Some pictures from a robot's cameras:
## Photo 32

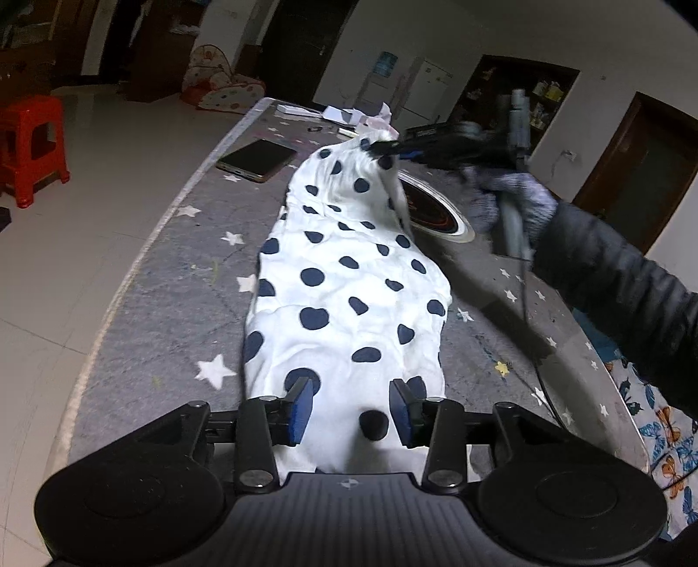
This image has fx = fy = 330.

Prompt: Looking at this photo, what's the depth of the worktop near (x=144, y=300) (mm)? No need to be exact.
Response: The depth is 201 mm.

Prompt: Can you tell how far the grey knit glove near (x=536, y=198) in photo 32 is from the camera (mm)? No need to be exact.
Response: 283 mm, roughly.

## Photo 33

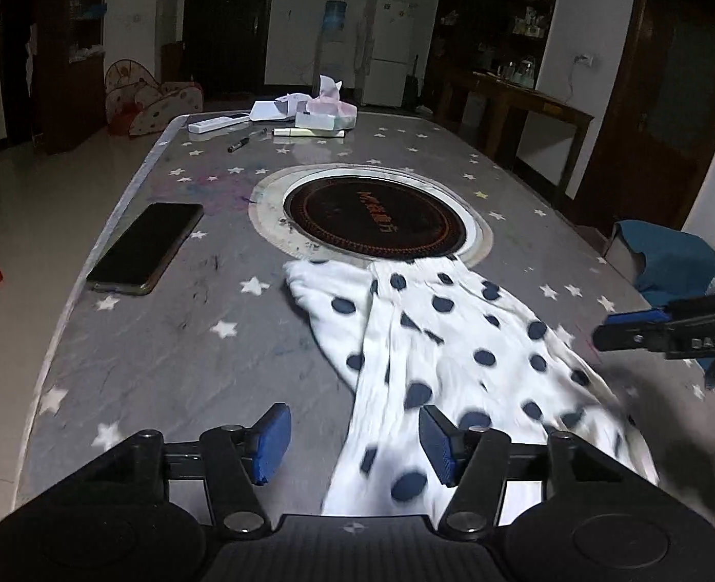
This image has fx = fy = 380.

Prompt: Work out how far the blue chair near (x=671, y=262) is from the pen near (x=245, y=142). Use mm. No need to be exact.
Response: About 1387 mm, straight-line.

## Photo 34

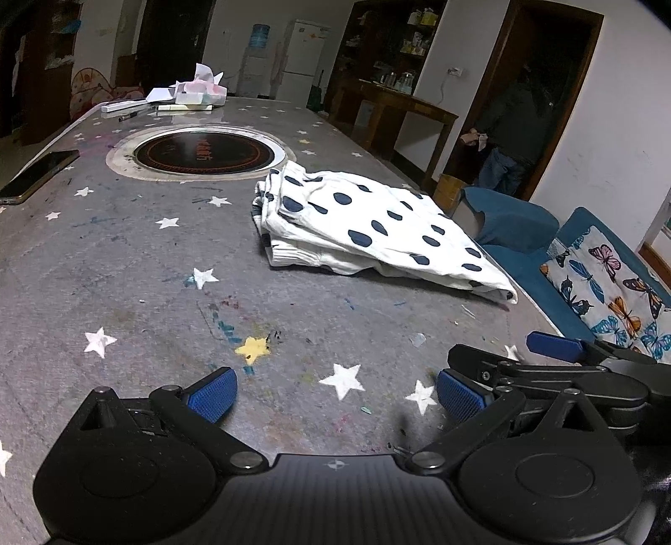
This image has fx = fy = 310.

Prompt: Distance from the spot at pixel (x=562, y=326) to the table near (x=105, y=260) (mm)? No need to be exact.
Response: Looks like 1288 mm.

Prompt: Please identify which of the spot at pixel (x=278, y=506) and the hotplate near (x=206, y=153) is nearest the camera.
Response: The spot at pixel (x=278, y=506) is in front.

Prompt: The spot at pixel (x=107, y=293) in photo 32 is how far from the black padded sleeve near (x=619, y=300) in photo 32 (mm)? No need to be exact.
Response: 1308 mm

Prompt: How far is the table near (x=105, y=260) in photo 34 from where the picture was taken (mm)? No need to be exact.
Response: Roughly 203 mm.

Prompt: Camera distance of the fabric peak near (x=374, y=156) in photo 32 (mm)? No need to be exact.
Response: The fabric peak near (x=374, y=156) in photo 32 sits about 385 mm away.

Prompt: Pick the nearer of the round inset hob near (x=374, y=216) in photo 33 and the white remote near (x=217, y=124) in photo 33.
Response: It's the round inset hob.

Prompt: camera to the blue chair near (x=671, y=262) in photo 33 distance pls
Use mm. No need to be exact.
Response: 1017 mm.

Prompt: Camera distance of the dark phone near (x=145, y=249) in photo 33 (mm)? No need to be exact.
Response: The depth is 346 mm.

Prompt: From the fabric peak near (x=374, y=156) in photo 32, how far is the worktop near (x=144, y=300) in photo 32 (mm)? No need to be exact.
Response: Straight line: 318 mm.

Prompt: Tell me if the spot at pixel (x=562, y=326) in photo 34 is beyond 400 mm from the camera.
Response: yes

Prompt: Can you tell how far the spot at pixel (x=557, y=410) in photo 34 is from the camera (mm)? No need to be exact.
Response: Roughly 70 mm from the viewpoint.

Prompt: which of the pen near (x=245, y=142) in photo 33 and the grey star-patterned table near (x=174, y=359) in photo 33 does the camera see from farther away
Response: Looks like the pen.

